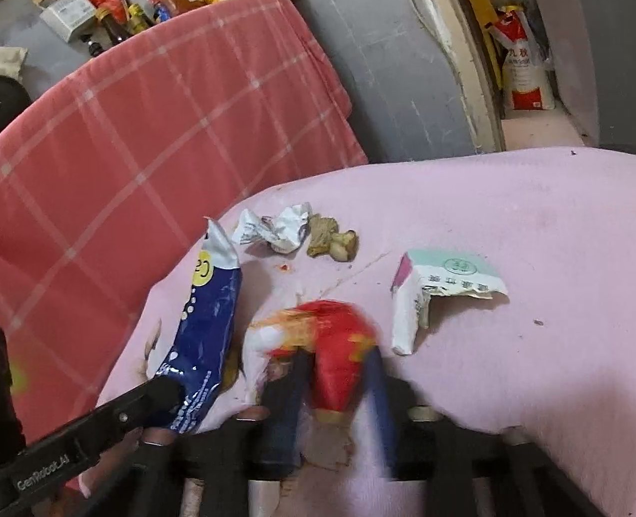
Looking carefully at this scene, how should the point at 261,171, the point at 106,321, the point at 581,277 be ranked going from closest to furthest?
the point at 581,277 < the point at 106,321 < the point at 261,171

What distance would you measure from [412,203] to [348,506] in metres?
0.170

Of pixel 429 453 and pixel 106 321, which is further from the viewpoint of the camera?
pixel 106 321

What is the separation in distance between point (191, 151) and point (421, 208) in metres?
0.261

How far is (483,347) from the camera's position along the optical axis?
0.101m

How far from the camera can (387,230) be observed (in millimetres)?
184

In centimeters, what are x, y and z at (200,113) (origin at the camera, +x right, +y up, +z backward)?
(-13.7, 17.0, -31.3)

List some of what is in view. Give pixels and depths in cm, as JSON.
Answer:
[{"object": "crushed white foil scrap", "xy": [275, 232], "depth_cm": 22.0}, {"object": "red checked blanket", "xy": [135, 152], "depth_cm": 25.9}]

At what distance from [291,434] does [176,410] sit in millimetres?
110

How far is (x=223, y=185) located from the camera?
0.357m

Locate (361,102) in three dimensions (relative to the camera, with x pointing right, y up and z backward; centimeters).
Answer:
(8.6, 32.9, -58.4)

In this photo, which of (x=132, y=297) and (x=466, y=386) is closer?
(x=466, y=386)

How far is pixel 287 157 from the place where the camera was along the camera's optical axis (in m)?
0.434

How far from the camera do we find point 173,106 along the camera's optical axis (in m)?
0.283

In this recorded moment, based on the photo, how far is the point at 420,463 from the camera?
0.061 metres

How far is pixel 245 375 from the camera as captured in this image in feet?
0.491

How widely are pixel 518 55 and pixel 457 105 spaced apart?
0.920 meters

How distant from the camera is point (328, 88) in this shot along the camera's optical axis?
1.590 ft
